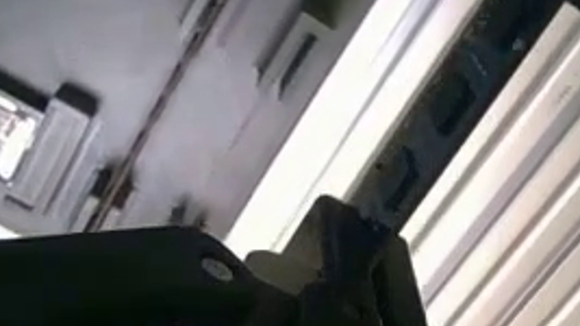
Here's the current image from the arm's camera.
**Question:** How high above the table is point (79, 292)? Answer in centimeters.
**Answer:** 26.3 centimetres

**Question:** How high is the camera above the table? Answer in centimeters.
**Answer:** 34.4 centimetres

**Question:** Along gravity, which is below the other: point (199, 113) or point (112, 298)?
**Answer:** Point (199, 113)

